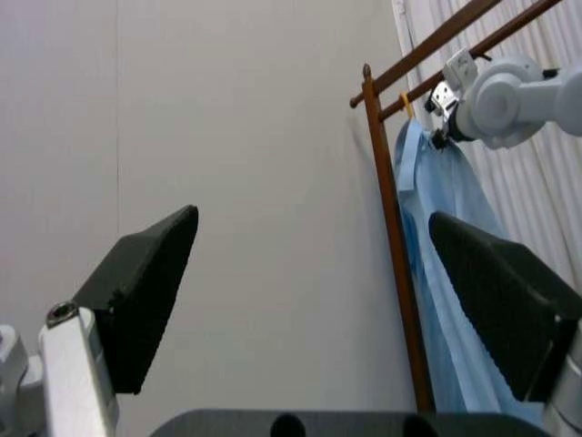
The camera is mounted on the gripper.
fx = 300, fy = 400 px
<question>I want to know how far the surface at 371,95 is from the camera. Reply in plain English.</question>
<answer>That's 0.902 m.</answer>
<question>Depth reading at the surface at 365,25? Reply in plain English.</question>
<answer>Close to 1.148 m.</answer>
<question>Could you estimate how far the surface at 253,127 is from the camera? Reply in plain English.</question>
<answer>Looks like 0.762 m.</answer>
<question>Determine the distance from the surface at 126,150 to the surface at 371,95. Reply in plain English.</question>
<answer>Somewhere around 0.686 m.</answer>
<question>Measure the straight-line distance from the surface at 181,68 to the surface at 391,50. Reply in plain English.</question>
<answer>Approximately 0.914 m.</answer>
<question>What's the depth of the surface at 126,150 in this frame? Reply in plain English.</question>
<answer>Its depth is about 0.574 m.</answer>
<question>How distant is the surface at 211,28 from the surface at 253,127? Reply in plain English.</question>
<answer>About 0.210 m apart.</answer>
